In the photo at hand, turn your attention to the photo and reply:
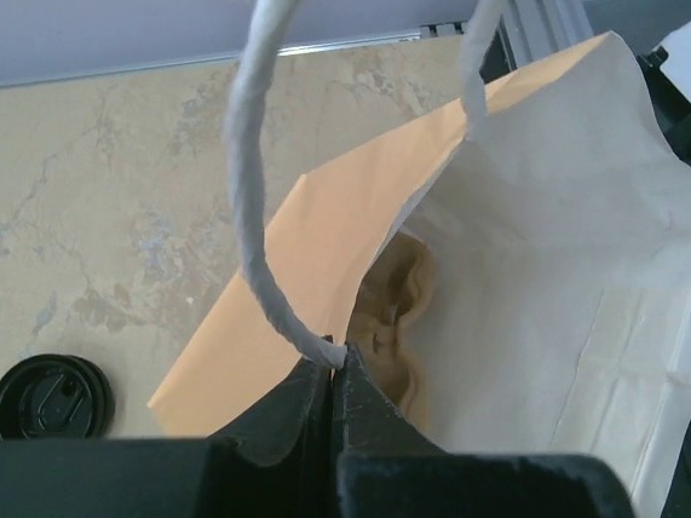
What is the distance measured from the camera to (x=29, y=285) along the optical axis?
0.458m

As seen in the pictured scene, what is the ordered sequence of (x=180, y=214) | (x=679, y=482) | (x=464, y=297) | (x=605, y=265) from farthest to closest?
(x=180, y=214), (x=679, y=482), (x=464, y=297), (x=605, y=265)

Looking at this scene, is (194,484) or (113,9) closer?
(194,484)

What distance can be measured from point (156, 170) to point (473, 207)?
0.355m

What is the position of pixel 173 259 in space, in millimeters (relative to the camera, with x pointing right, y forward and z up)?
(-163, 453, -1)

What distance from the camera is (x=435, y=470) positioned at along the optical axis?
0.032 meters

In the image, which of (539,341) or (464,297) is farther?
(464,297)

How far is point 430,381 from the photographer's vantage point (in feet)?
0.935

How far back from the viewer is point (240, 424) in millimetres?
82

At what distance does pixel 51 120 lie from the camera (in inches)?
21.23

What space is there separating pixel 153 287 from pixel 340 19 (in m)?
0.375

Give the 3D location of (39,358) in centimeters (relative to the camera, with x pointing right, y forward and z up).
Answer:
(-24.6, 38.2, -8.0)

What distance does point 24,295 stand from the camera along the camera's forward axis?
453 millimetres

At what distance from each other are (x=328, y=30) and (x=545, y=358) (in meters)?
0.485

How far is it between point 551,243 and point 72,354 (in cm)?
40.7

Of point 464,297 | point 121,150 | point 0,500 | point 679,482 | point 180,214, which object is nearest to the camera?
point 0,500

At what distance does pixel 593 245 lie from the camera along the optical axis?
238 mm

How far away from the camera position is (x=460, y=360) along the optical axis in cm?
27.7

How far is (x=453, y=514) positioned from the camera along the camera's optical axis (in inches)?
1.18

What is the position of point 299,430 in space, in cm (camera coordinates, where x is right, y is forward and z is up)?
(-0.8, 7.8, -2.9)

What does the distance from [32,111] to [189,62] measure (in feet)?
0.605

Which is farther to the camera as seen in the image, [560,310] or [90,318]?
[90,318]

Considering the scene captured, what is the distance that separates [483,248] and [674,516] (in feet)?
0.812
